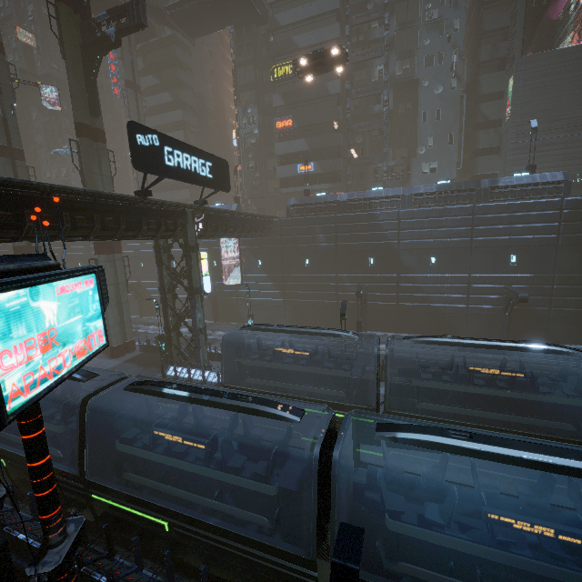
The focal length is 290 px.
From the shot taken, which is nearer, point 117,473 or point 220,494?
point 220,494

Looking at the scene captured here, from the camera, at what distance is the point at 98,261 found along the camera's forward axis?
2408 centimetres

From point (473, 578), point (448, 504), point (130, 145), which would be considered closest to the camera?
point (448, 504)

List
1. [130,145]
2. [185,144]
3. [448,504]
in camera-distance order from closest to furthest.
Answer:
[448,504] < [130,145] < [185,144]

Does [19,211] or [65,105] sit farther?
[65,105]

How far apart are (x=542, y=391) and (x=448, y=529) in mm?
7638

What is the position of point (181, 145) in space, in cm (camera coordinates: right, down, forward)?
(-572, -757, 1519)

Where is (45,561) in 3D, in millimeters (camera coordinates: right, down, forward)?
(-3735, 4107, 4418)

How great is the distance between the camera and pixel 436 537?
19.9 ft

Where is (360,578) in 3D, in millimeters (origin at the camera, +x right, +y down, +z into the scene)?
(1572, 6502, 6574)

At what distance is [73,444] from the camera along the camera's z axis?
1263 cm

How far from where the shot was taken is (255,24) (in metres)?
38.1

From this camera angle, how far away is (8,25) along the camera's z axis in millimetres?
55156

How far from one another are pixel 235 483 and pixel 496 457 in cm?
625

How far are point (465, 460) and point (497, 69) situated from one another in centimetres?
4295

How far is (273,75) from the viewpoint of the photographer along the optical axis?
124 feet

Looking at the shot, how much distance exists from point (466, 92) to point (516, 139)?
877 cm

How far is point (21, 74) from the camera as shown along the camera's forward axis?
52125 mm

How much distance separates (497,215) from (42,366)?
30.1m

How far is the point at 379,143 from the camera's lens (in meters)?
39.2

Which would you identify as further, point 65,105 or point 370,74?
point 65,105

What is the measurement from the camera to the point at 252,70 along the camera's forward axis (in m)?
40.6

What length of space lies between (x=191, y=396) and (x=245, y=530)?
3.83 meters
